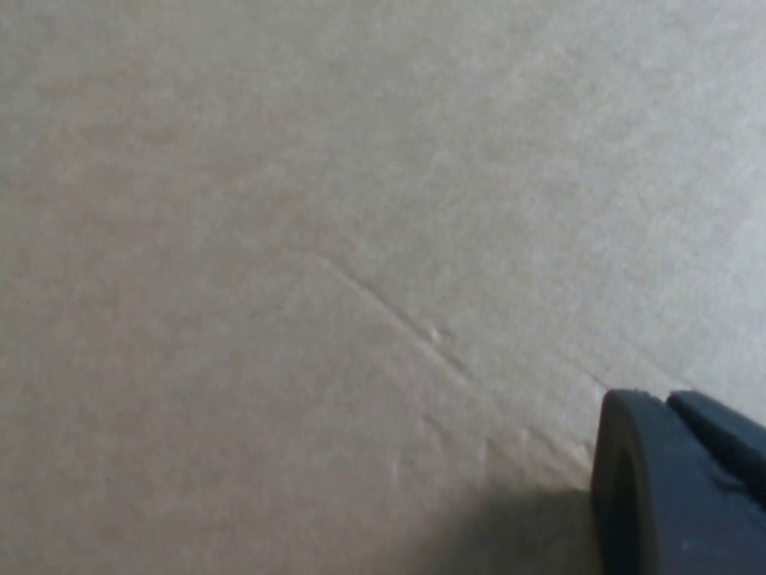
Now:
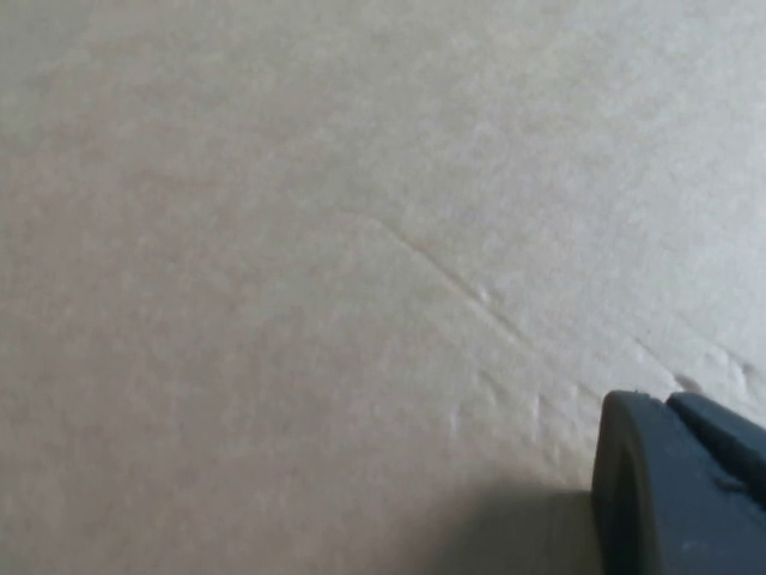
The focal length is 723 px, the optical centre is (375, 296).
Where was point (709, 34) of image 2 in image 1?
[688, 46]
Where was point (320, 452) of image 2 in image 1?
[251, 506]
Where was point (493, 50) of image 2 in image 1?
[456, 75]
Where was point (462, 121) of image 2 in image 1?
[420, 150]
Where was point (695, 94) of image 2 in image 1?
[671, 111]
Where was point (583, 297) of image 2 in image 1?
[539, 333]
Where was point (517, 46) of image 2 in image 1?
[482, 69]
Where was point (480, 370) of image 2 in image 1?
[426, 414]
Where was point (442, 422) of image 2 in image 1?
[382, 471]
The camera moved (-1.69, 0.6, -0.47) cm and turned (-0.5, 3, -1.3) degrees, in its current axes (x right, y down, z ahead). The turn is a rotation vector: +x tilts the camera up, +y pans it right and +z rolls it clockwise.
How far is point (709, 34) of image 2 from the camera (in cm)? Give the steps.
Same point in image 1: (688, 46)
Lens distortion: small
Without the rotation = (688, 46) rotated by (0.5, -3, 1.3) degrees = (650, 51)
Parallax in x = 650 - 709 = -59 px
Pixels from centre = 650 - 375 = 275 px
Depth = (focal length · move right - pixels from centre · move ahead) / parallax = (723 · (-1.69) - 275 · (-0.47)) / (-59) = (-1221.87 - (-129.25)) / (-59) = -1092.62 / (-59) = 18.5 cm
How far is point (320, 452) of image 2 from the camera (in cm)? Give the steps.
Same point in image 1: (251, 506)
Lens distortion: small
Without the rotation = (251, 506) rotated by (0.5, -3, 1.3) degrees = (207, 498)
Parallax in x = 207 - 320 = -113 px
Pixels from centre = 207 - 375 = -168 px
Depth = (focal length · move right - pixels from centre · move ahead) / parallax = (723 · (-1.69) - (-168) · (-0.47)) / (-113) = (-1221.87 - 78.96) / (-113) = -1300.83 / (-113) = 11.5 cm
